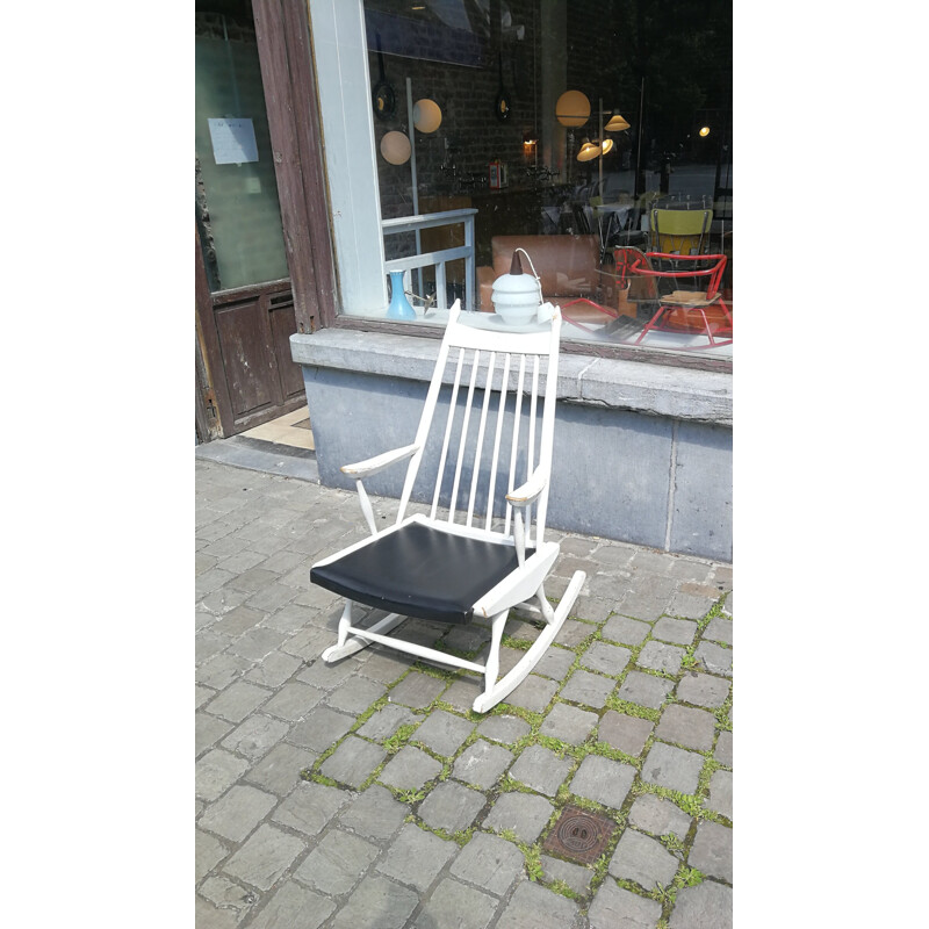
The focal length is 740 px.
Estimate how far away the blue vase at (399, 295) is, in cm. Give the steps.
Opposite edges: (400, 270), (400, 320)
Real size ≈ 28.6 cm
Apparent size = 320 - 270 = 50 px
Depth = focal length × real size / apparent size = 740 × 28.6 / 50 = 423.3 cm
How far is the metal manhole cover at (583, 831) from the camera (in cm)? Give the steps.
Opposite edges: (554, 825), (606, 847)
Real size ≈ 15.2 cm
Apparent size = √((606 - 554)² + (847 - 825)²) = 56 px
Depth = focal length × real size / apparent size = 740 × 15.2 / 56 = 200.9 cm
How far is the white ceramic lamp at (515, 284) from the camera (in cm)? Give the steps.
Opposite edges: (516, 248), (530, 324)
Real size ≈ 39.8 cm
Apparent size = √((530 - 516)² + (324 - 248)²) = 77 px
Depth = focal length × real size / apparent size = 740 × 39.8 / 77 = 382.5 cm
